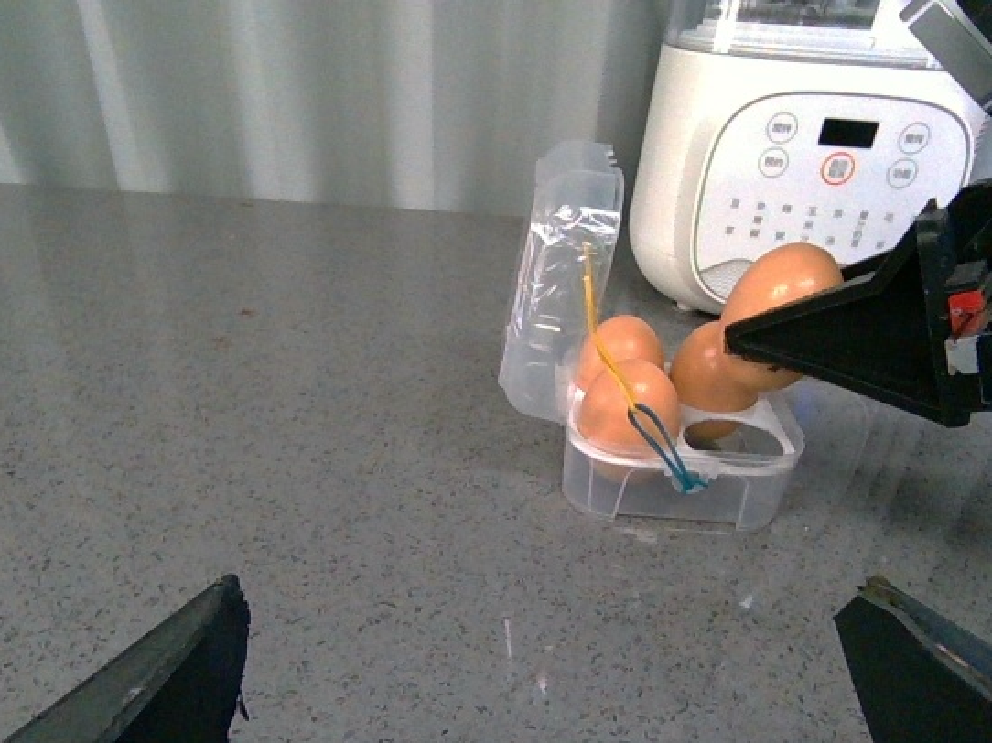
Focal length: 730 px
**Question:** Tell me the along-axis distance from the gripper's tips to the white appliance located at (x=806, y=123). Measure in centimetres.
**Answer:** 37.6 centimetres

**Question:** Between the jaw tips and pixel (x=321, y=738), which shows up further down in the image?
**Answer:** pixel (x=321, y=738)

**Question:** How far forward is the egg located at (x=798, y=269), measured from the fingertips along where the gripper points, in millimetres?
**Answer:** 199 millimetres

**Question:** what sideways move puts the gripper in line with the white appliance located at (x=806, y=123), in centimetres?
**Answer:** right by 17.9 centimetres

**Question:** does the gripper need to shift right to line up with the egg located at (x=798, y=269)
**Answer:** yep

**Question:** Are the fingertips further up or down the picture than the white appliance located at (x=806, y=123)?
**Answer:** down

